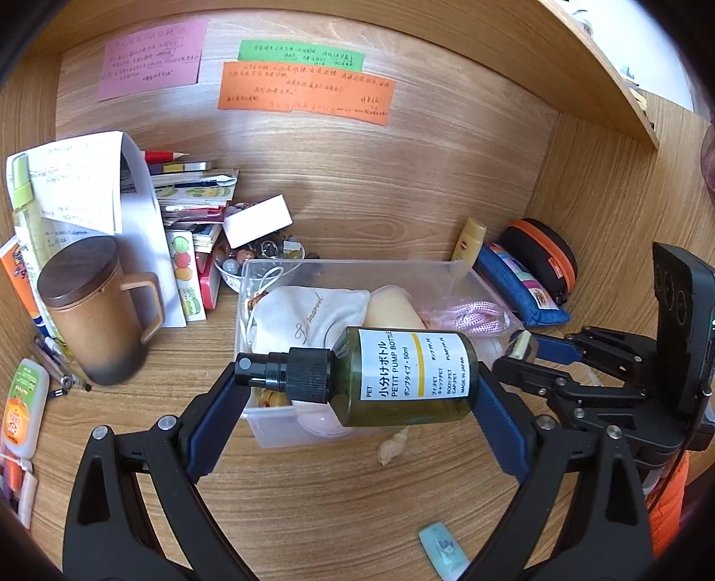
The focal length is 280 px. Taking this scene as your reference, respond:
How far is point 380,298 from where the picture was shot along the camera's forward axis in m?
0.255

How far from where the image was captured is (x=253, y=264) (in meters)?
0.255

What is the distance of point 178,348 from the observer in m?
0.235

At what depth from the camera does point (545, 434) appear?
0.060 meters

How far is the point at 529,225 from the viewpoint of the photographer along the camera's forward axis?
0.390 metres

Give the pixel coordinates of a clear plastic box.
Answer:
(349, 268)

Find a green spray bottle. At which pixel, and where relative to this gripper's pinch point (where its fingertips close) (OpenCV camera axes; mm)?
(402,380), offset (16, -3, -40)

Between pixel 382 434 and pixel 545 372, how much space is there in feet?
0.474

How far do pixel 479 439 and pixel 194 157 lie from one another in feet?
1.451

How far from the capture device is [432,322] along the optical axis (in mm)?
248

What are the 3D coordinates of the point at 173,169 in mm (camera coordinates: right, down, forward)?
(-194, -127, 222)

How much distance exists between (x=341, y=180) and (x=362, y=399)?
314mm

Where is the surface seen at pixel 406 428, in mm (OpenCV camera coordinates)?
(41, 117, 209)

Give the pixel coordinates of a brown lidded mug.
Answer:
(98, 313)

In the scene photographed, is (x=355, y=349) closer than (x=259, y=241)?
Yes

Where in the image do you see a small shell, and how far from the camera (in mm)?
(393, 447), 192 mm

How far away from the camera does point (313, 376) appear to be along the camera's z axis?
0.091 m

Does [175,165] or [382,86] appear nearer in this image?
[175,165]

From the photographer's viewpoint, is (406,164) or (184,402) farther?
(406,164)

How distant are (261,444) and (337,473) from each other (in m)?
0.063

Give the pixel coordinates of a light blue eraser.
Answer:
[443, 552]

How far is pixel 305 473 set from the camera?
0.174 meters
